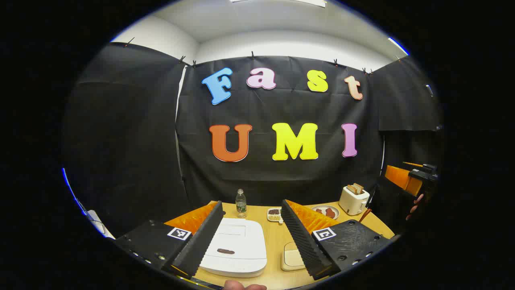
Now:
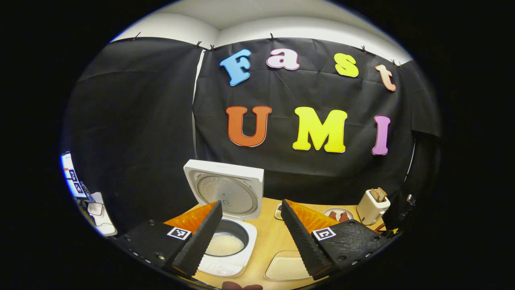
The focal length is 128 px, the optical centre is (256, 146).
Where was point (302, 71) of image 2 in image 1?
[278, 89]
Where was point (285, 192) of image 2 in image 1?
[270, 199]
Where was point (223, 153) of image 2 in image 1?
[208, 169]
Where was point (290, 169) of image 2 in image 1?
[272, 178]
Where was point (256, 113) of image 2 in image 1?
[238, 131]
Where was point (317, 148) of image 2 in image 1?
[293, 157]
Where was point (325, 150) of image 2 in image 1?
[301, 158]
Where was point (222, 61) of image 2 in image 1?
[204, 78]
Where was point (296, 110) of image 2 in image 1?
[273, 126]
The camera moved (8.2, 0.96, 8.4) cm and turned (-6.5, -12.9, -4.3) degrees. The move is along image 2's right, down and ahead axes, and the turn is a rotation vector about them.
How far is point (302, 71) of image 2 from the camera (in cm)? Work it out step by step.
Same point in image 1: (278, 89)
Lens distortion: too large to triangulate
Estimated depth ≈ 66.7 cm
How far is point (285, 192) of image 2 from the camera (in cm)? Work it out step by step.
Same point in image 1: (270, 199)
Lens distortion: too large to triangulate
Estimated depth ≈ 79.4 cm
